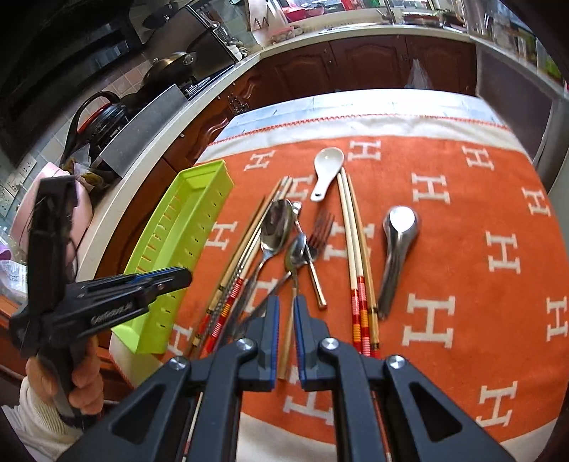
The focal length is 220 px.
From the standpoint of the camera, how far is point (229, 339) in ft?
0.667

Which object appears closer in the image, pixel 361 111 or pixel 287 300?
pixel 287 300

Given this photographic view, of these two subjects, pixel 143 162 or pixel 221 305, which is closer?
pixel 221 305

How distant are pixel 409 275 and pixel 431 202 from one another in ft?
0.301

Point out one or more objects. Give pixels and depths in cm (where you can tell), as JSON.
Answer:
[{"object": "steel soup spoon", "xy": [400, 227], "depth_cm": 17.3}, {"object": "white ceramic spoon", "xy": [329, 160], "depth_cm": 27.2}, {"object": "pale countertop", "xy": [120, 187], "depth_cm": 35.3}, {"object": "lime-green utensil tray", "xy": [192, 220], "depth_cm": 26.2}, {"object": "kettle", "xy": [103, 117]}]

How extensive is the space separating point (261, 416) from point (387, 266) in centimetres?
17.6

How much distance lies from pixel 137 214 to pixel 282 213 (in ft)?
1.258

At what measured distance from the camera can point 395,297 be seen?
167mm

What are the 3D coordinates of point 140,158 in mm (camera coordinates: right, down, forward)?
(-344, -206, 403)

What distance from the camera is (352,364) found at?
0.066 meters

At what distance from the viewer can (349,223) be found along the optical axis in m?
0.218

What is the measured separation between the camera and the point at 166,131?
0.435m

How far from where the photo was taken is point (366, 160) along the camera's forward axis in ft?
0.849

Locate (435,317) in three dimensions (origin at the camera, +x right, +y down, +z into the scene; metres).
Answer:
(0.125, 0.061, 0.144)

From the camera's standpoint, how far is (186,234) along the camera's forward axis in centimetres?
25.5

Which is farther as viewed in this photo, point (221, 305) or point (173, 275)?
point (221, 305)

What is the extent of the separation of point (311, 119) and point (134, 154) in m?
0.428

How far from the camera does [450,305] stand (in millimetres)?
142
